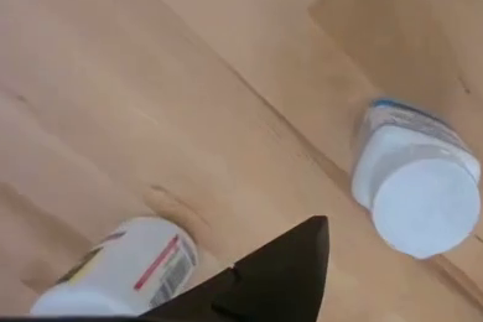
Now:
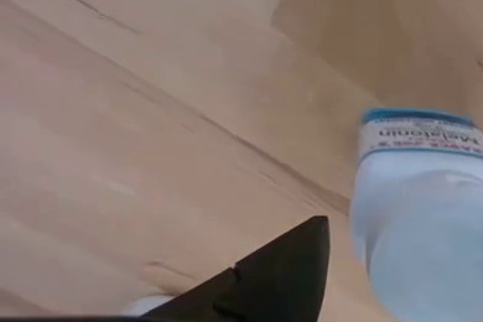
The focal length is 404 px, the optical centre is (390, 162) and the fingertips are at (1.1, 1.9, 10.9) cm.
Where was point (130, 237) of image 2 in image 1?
[143, 160]
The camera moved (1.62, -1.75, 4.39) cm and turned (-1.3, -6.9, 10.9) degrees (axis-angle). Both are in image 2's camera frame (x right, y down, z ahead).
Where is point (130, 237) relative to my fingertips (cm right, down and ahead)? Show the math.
Match in image 1: (143, 160)
Lens distortion: small
With the camera's turn undone = (143, 160) rotated by (1.3, 6.9, -10.9) degrees = (208, 191)
Shift in x = 208 - 130 = 78 px
Pixels from centre = 208 - 390 = -182 px
Depth = (focal length * move right - pixels from centre * move ahead) / shift = (404 * 1.62 - (-182) * 4.39) / 78 = (654.48 - (-798.98)) / 78 = 1453.46 / 78 = 18.6 cm
Right of the camera = (x - centre x) * depth / focal length = (130 - 390) * 18.6 / 404 = -12.0 cm
Down from the camera = (y - centre y) * depth / focal length = (237 - 162) * 18.6 / 404 = 3.5 cm
From the fingertips = (right, down, depth) - fingertips = (-12.0, 3.5, 18.6) - (1.1, 1.9, 10.9) = (-13.1, 1.6, 7.7) cm
Between the fingers? no
